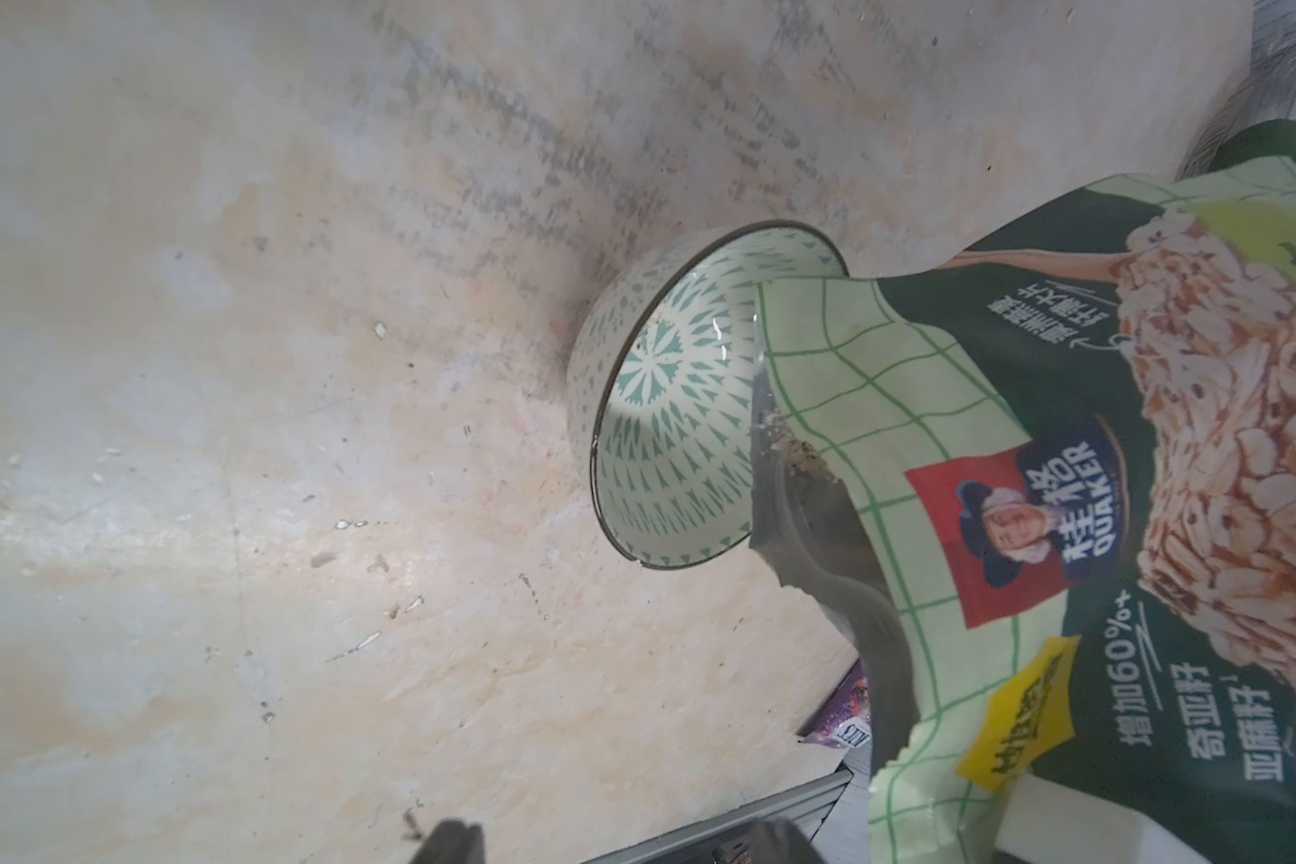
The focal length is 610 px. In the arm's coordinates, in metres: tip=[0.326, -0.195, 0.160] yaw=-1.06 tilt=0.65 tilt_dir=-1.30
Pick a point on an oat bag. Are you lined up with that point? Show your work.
Oat bag: at (1123, 421)
Where the gripper would land, going straight down: (326, 434)
Error right in the picture ≈ 0.146 m
Error up in the picture ≈ 0.026 m
Picture right, in the arm's axes = (cos(yaw), sin(yaw)) = (cos(-1.06), sin(-1.06)) = (0.489, -0.872)
Picture up, in the arm's axes = (-sin(yaw), cos(yaw)) = (0.872, 0.489)
Move = error right × picture right + error up × picture up = 0.146 × (0.489, -0.872) + 0.026 × (0.872, 0.489) = (0.094, -0.115) m
Goal = tip + move = (0.326, -0.195) + (0.094, -0.115) = (0.420, -0.310) m
Distance to move = √(0.094² + (-0.115)²) = 0.149 m
Lined up (within 0.02 m)? 0.149 ≥ 0.02, so no
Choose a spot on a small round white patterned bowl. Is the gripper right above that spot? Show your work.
Small round white patterned bowl: at (660, 368)
Where the gripper would land, going straight down: (326, 434)
Error right in the picture ≈ 0.125 m
Error up in the picture ≈ -0.007 m (measured in the arm's xy plane; from this camera angle, the point appears above the landing spot)
Picture right, in the arm's axes = (cos(yaw), sin(yaw)) = (cos(-1.06), sin(-1.06)) = (0.489, -0.872)
Picture up, in the arm's axes = (-sin(yaw), cos(yaw)) = (0.872, 0.489)
Move = error right × picture right + error up × picture up = 0.125 × (0.489, -0.872) + (-0.007) × (0.872, 0.489) = (0.055, -0.112) m
Goal = tip + move = (0.326, -0.195) + (0.055, -0.112) = (0.381, -0.307) m
Distance to move = √(0.055² + (-0.112)²) = 0.125 m
Lined up (within 0.02 m)? 0.125 ≥ 0.02, so no
